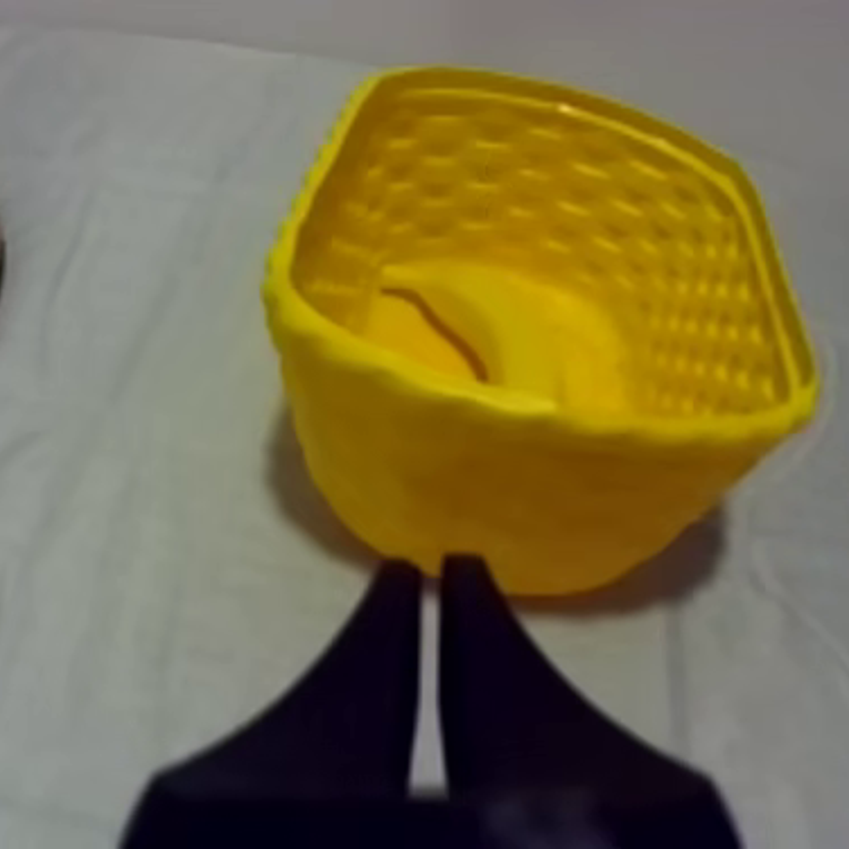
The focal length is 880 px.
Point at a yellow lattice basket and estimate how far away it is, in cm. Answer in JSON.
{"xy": [538, 454], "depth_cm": 24.2}
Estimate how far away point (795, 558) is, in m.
0.36
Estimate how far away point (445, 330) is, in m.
0.41
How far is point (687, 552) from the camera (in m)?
0.35
